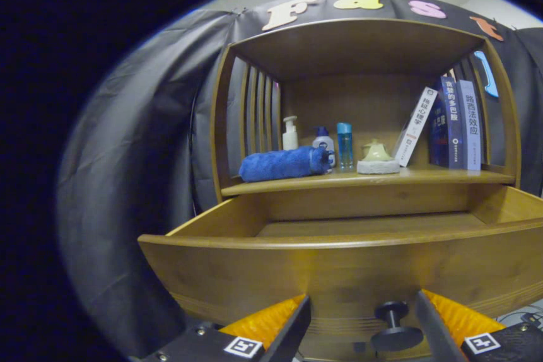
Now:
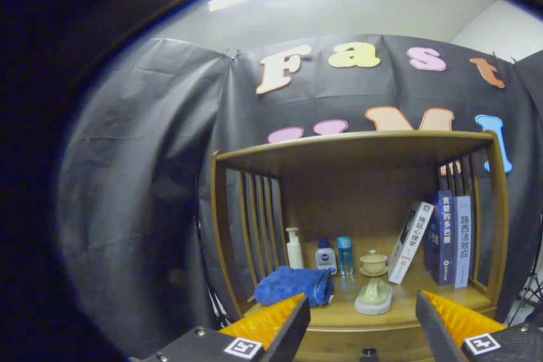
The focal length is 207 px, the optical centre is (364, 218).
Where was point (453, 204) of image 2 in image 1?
[457, 86]
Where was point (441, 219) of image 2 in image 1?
[446, 99]
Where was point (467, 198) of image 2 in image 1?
[469, 82]
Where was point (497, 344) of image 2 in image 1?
on the gripper
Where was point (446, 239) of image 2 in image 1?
[453, 117]
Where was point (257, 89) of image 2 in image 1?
[263, 27]
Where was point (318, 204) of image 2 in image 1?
[318, 103]
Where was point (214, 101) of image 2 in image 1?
[220, 41]
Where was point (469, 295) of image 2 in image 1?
[484, 174]
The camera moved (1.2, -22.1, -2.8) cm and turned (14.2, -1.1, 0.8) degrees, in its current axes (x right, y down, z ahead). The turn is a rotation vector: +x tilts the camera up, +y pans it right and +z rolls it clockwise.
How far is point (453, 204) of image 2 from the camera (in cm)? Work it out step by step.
In image 1: (457, 86)
Lens distortion: too large to triangulate
Estimated depth: about 45.4 cm
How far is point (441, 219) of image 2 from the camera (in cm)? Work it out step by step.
In image 1: (446, 99)
Lens distortion: too large to triangulate
Estimated depth: about 46.5 cm
